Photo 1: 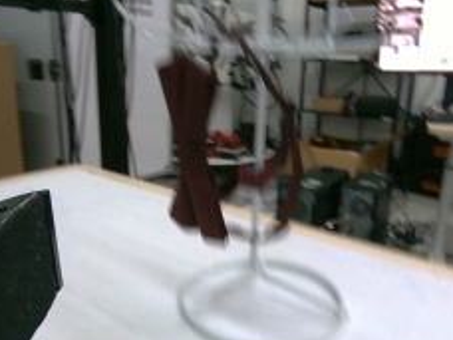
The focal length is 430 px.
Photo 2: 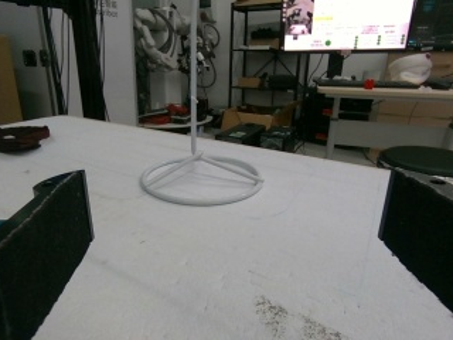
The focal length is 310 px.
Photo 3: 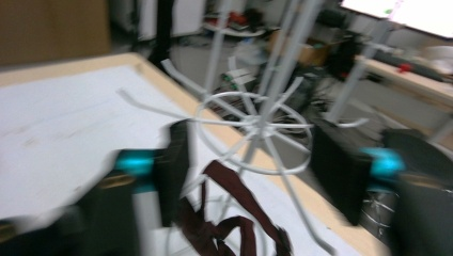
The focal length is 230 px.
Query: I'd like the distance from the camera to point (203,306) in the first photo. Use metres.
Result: 0.35 m
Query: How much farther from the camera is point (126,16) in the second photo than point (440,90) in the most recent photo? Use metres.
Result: 1.46 m
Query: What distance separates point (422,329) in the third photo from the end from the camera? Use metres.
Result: 0.33 m
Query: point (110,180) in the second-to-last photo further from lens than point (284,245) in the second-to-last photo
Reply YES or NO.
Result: YES
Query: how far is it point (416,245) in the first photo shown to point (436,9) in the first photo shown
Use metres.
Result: 1.04 m
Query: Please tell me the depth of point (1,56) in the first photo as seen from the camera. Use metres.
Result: 1.92 m
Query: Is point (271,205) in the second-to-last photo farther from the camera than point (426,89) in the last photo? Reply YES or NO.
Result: NO
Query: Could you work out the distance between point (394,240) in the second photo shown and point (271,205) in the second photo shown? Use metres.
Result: 0.21 m
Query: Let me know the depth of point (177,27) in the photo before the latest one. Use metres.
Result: 3.25 m
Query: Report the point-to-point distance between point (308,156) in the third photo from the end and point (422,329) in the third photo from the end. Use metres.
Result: 2.61 m
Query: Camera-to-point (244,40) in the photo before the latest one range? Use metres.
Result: 3.53 m
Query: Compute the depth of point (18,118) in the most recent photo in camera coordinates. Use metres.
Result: 0.40 m
